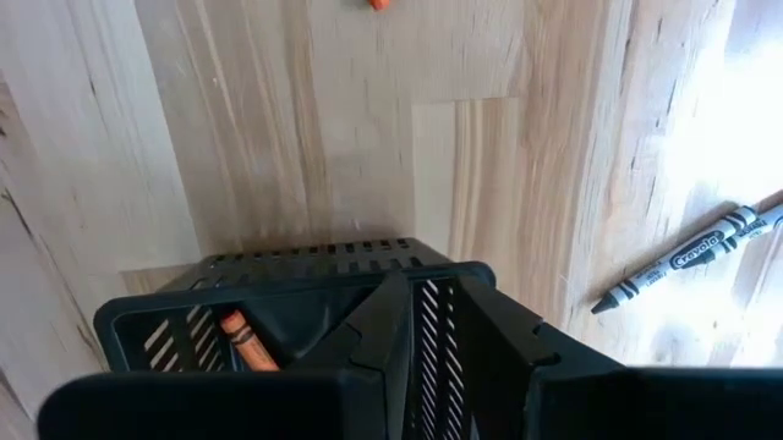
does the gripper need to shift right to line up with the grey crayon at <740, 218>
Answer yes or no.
yes
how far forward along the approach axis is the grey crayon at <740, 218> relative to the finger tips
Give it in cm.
8.6
